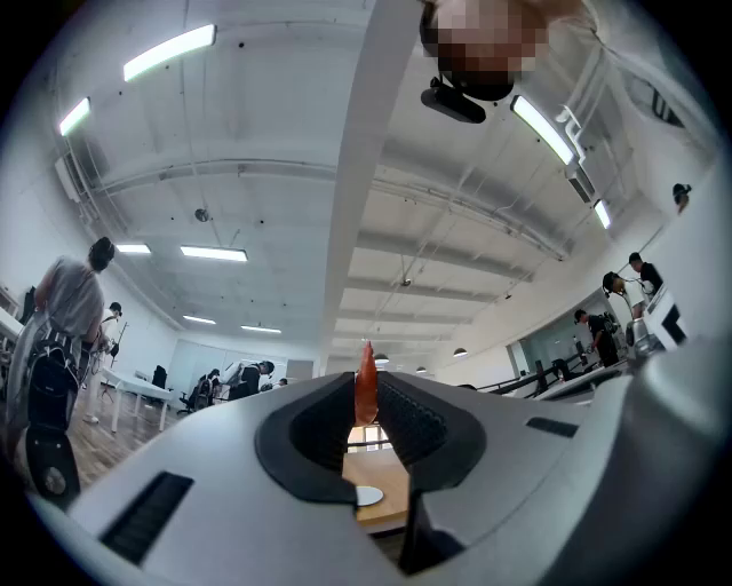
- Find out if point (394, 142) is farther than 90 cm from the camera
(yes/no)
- Yes.
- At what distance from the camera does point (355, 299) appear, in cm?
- 477.1 cm.
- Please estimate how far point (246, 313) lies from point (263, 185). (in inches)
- 178.9 in.
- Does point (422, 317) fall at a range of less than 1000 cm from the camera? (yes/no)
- Yes.
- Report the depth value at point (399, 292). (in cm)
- 442.3 cm.
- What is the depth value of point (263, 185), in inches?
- 81.7 in.
